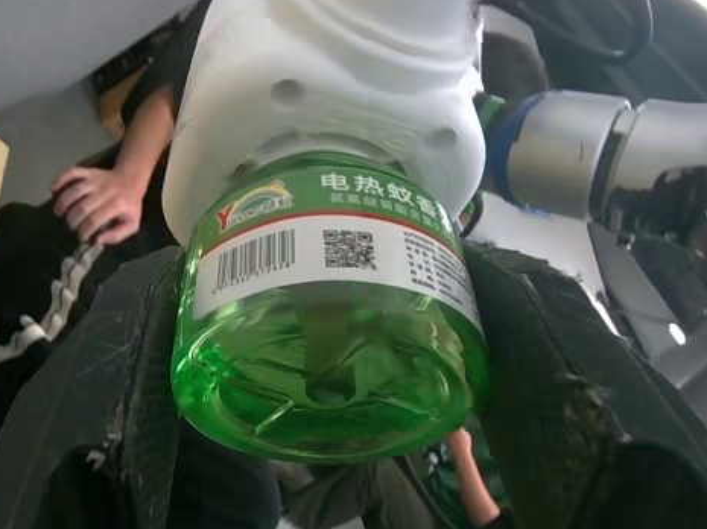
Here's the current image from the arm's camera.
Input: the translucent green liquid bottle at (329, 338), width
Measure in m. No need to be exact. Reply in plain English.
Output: The translucent green liquid bottle at (329, 338) has a width of 0.04 metres.
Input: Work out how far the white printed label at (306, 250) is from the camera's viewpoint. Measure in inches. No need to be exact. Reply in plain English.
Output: Measured from the camera, the white printed label at (306, 250) is 3 inches away.
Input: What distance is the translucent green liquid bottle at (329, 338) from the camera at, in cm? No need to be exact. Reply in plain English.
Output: The translucent green liquid bottle at (329, 338) has a depth from the camera of 7 centimetres.
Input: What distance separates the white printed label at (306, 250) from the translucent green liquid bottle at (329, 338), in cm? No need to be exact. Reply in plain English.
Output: A string stretched from the white printed label at (306, 250) to the translucent green liquid bottle at (329, 338) would measure 1 centimetre.
